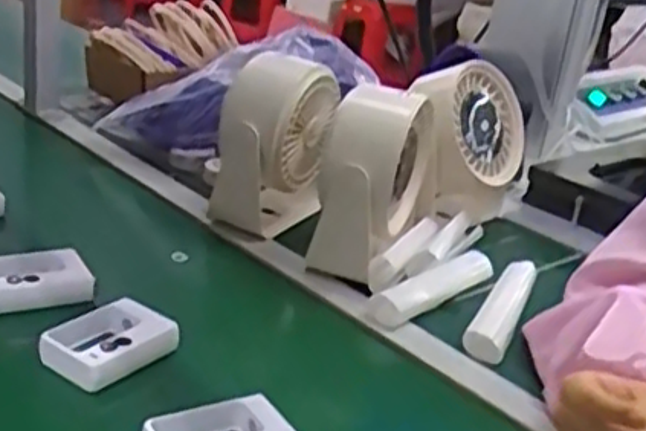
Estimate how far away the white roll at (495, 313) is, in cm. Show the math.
Edges: (522, 260), (477, 360)
Actual size: about 10.4 cm
Apparent size = sqrt((522 - 477)^2 + (360 - 260)^2) = 110 px
Focal length: about 880 px
Distance = focal length * actual size / apparent size = 880 * 10.4 / 110 = 83.2 cm
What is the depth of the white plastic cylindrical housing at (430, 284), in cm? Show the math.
Edges: (371, 318), (489, 259)
Actual size: about 12.9 cm
Apparent size = sqrt((489 - 371)^2 + (318 - 259)^2) = 132 px
Distance = focal length * actual size / apparent size = 880 * 12.9 / 132 = 86.0 cm
